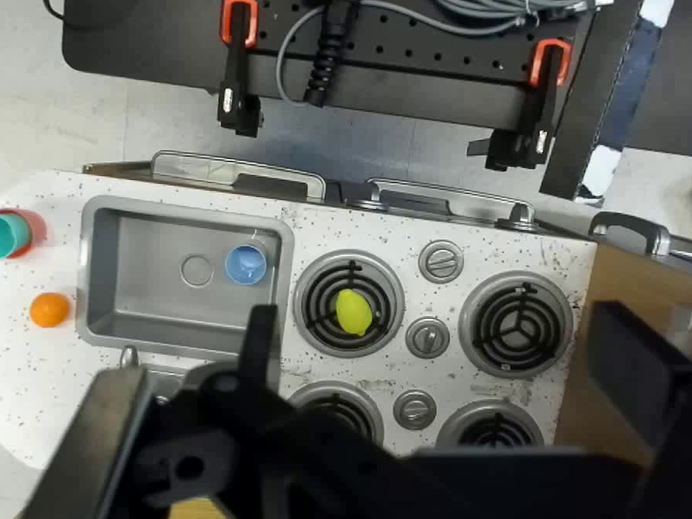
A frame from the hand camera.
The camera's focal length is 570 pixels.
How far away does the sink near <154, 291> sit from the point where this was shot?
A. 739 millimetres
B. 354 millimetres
A
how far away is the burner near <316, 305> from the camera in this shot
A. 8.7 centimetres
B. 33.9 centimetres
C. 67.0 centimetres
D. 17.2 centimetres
C
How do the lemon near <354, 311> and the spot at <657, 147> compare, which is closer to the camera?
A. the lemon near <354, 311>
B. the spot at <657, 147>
B
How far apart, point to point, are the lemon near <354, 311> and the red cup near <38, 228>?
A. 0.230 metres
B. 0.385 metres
B
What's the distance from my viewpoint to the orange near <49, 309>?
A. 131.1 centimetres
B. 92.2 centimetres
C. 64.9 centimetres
C
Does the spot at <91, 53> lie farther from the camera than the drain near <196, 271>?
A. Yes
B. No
B
